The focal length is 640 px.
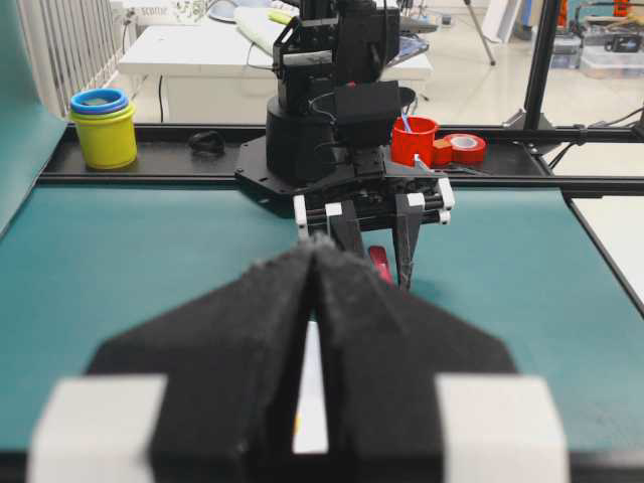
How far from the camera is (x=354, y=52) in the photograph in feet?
1.879

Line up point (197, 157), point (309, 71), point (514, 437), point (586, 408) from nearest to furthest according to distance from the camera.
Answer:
point (514, 437) → point (586, 408) → point (309, 71) → point (197, 157)

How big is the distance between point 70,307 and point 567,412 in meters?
0.440

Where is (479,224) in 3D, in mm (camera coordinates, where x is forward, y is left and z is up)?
(732, -193, 14)

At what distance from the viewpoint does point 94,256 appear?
0.667 metres

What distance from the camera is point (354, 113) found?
499 millimetres

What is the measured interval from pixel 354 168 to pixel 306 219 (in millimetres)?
61

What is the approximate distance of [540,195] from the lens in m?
0.793

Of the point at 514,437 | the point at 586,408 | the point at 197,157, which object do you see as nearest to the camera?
the point at 514,437

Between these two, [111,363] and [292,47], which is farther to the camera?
[292,47]

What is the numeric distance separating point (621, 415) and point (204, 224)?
45.4 cm

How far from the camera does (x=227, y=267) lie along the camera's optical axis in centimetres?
65.5

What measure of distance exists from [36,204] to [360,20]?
17.42 inches

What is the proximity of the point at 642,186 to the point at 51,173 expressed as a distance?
0.762 m

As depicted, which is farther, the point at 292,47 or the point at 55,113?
the point at 55,113

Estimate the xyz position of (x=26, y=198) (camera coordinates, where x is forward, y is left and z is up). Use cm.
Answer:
(76.1, 33.8, 4.6)

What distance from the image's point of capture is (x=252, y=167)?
79.8 centimetres

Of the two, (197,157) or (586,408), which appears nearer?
(586,408)

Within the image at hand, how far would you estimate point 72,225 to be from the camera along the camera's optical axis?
0.715 metres

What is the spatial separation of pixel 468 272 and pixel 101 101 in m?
0.522

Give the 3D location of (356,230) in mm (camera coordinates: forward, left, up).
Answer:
(521, -38, 5)

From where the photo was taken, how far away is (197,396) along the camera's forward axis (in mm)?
60

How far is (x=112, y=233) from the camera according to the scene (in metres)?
0.703
